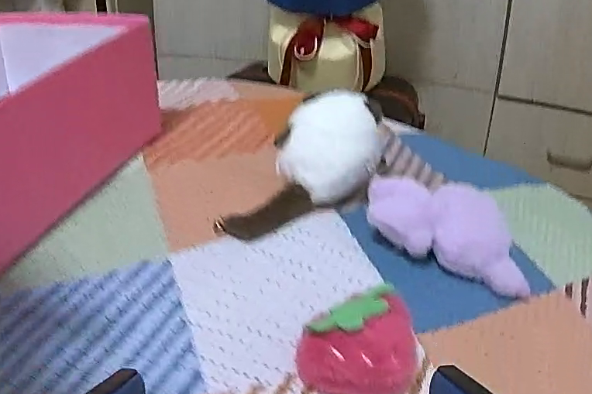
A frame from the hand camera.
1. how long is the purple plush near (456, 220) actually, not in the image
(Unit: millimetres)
~102 mm
